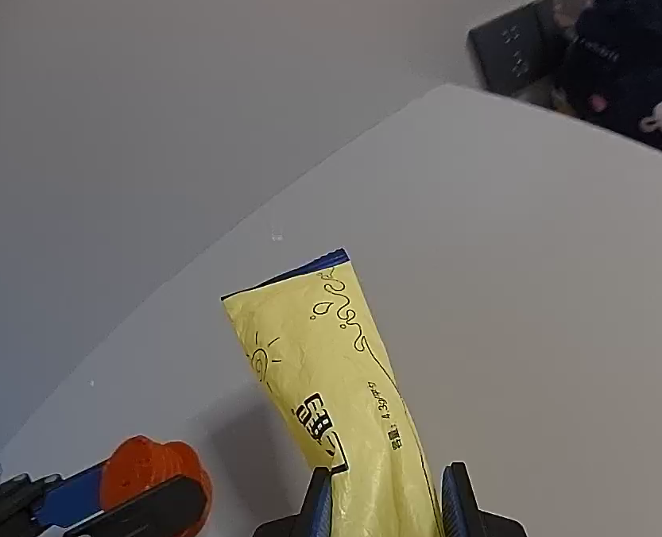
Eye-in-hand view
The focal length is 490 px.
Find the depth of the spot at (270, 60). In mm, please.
Around 363mm

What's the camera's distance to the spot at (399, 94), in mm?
Around 424mm

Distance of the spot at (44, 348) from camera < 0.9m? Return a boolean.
True

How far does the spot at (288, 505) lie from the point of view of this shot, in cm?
Around 20.8cm

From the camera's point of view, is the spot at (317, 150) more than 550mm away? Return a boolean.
False

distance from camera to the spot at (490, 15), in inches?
Around 16.5in

